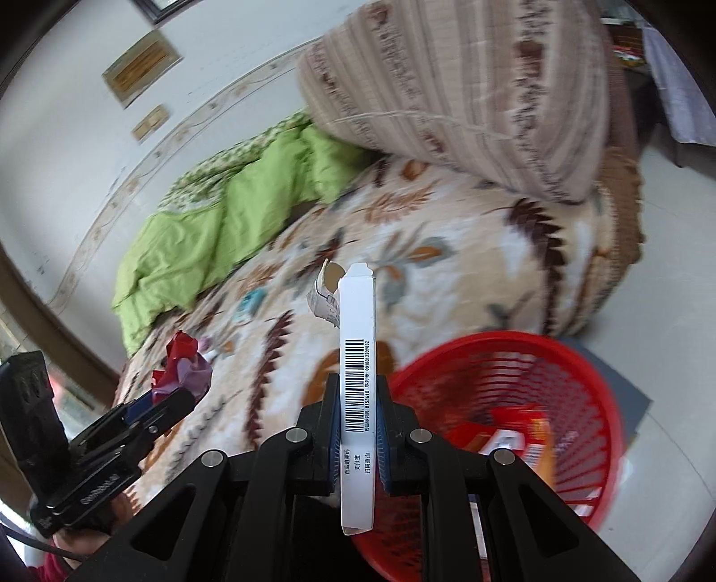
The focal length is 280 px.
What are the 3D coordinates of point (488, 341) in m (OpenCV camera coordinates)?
(0.112, 0.027, 0.206)

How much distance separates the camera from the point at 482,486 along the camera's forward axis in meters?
0.061

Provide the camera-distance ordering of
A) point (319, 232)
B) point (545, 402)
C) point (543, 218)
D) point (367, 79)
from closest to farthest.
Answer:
point (545, 402) → point (543, 218) → point (367, 79) → point (319, 232)

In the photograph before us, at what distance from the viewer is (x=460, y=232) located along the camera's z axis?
0.325 m

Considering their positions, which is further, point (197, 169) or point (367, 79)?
point (197, 169)

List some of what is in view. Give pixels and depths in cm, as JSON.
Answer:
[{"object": "flattened white carton", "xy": [357, 394], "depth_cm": 10.0}, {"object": "red basket", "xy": [515, 430], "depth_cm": 20.2}]

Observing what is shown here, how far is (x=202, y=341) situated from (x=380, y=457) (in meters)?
0.588

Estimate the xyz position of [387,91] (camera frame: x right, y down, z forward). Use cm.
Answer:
(6.2, -39.2, 37.7)

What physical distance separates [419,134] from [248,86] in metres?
0.872

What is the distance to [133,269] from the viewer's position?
0.693 m

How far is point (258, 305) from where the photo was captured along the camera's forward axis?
496 mm

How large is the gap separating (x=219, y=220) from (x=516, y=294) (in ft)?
2.648

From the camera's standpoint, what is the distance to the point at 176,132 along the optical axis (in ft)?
2.513

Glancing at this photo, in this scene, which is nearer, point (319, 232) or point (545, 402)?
point (545, 402)

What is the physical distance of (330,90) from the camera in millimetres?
500

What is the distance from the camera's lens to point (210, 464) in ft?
0.201

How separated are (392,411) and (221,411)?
1.095ft

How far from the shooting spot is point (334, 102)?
53.4 centimetres
